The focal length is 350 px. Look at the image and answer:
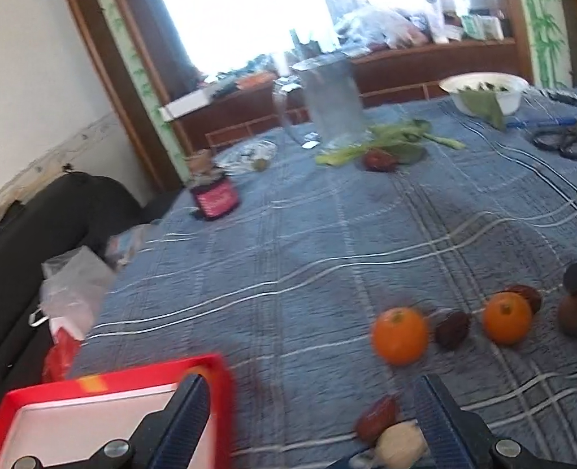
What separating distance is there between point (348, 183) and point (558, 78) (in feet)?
3.483

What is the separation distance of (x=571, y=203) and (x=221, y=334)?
0.336 metres

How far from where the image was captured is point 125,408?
22.7 centimetres

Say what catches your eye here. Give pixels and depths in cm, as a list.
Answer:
- red date [377, 417]: 15.9 cm
- red-rimmed tray [101, 385]: 23.4 cm
- blue plaid tablecloth [316, 255]: 31.6 cm
- pale peeled chunk [401, 447]: 13.8 cm

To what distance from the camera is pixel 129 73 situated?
1317 millimetres

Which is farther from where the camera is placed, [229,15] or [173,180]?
[173,180]

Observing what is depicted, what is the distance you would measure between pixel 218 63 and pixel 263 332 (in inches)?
53.00

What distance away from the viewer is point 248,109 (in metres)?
1.118

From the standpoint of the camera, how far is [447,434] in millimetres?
73

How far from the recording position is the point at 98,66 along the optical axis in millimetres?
1198

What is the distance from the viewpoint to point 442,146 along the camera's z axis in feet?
1.425

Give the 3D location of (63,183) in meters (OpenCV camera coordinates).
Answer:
(-0.842, -0.219, 1.104)

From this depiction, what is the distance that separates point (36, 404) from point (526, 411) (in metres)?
0.405

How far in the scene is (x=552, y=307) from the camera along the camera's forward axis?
0.179m

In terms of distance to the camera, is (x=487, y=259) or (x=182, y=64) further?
(x=182, y=64)

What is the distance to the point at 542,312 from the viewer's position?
0.180 meters

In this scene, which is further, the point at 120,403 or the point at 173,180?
the point at 173,180

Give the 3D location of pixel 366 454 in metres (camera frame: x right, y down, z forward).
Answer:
(0.040, 0.114, 0.153)
